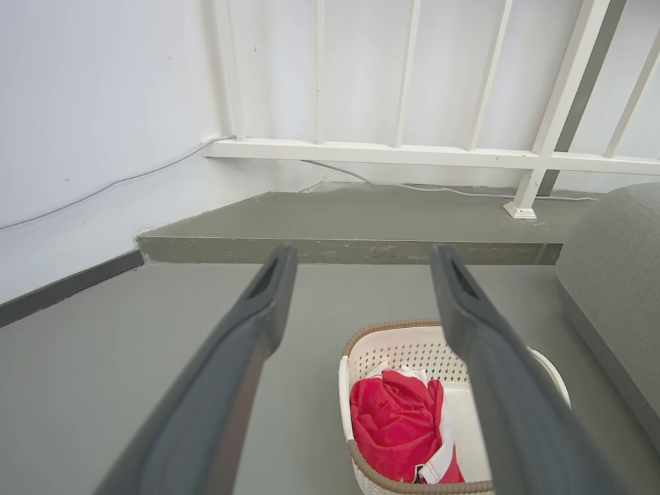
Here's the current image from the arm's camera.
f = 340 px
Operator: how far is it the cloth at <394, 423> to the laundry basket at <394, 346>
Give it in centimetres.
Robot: About 13.2 cm
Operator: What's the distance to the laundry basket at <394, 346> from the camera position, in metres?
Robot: About 0.541 m
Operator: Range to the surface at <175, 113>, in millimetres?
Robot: About 731 mm
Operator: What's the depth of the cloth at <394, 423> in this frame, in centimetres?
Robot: About 42.8 cm
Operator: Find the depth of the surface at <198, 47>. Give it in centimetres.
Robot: About 69.8 cm
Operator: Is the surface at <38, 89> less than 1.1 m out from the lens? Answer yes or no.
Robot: Yes
